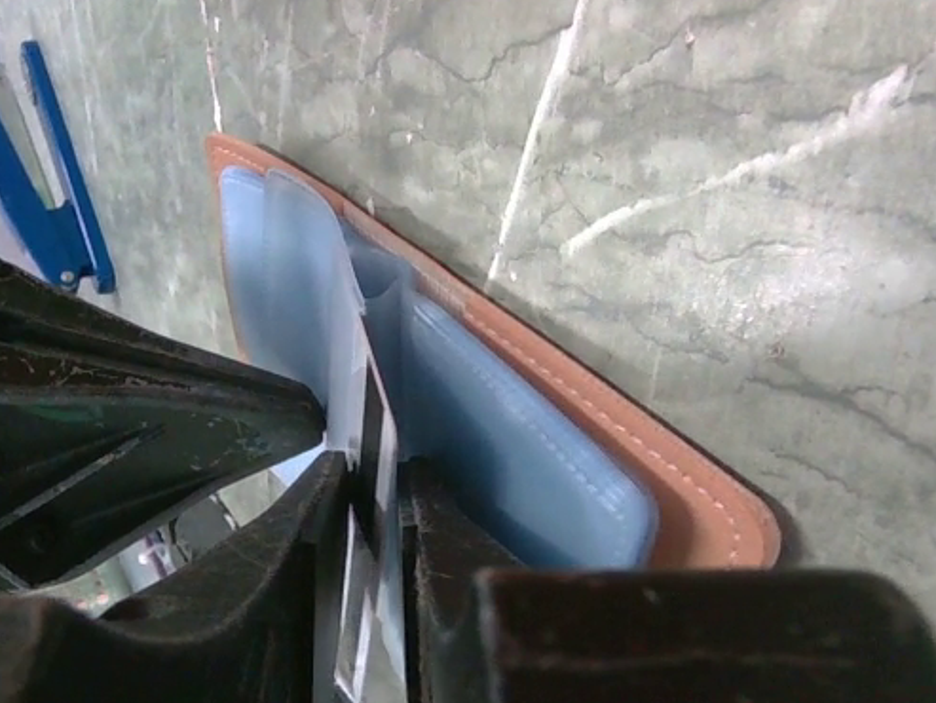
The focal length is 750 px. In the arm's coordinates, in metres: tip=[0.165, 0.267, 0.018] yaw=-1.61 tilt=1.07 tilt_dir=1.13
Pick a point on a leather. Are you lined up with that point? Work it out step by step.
Leather: pixel (716, 525)
Spot straight below the gripper: (387, 461)
Gap right in the picture ≈ 0.065 m
Gap up in the picture ≈ 0.029 m, ignoring height (the point only appears below the landing spot because of the viewpoint)
Picture right, in the arm's axes = (cos(yaw), sin(yaw)) = (cos(-1.61), sin(-1.61)) = (-0.039, -0.999)
Picture up, in the arm's axes = (-sin(yaw), cos(yaw)) = (0.999, -0.039)
Move = gap right · picture right + gap up · picture up = 0.065 · (-0.039, -0.999) + 0.029 · (0.999, -0.039) = (0.026, -0.066) m
Goal = tip + move = (0.165, 0.267) + (0.026, -0.066) = (0.191, 0.201) m
Length of the move = √(0.026² + (-0.066)²) = 0.071 m
Lined up (within 0.02 m)? 0.071 ≥ 0.02, so no
